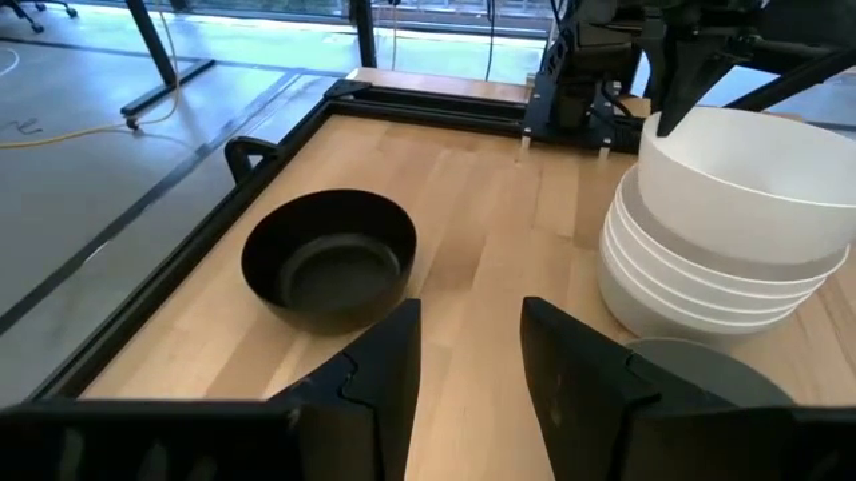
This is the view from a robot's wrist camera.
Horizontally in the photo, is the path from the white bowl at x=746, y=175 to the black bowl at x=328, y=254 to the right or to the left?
Left.
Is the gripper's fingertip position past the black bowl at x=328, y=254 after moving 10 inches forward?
Nope.
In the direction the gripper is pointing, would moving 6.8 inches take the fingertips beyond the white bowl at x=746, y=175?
Nope.
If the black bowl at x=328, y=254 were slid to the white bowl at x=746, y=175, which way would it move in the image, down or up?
Up.
